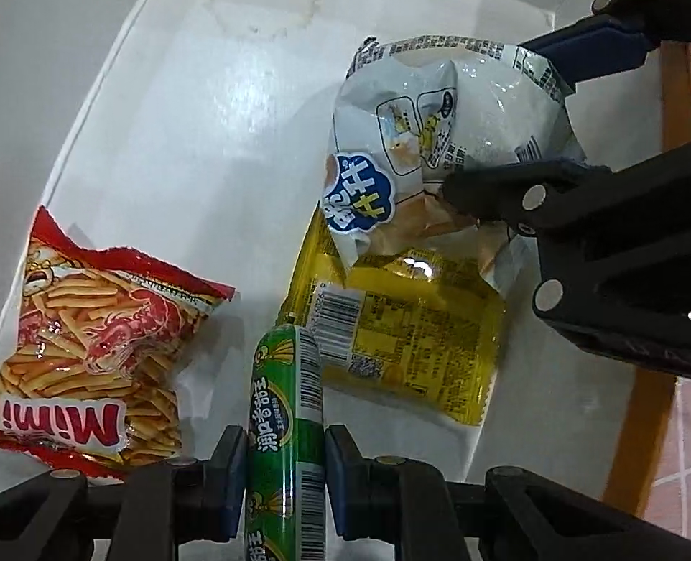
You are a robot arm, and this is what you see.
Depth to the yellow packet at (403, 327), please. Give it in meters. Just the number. 0.195
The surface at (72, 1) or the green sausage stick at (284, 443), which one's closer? green sausage stick at (284, 443)
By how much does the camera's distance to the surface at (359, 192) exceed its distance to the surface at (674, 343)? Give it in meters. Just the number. 0.087
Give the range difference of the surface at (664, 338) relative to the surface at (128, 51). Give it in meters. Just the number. -0.150
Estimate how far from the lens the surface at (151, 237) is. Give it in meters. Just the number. 0.210
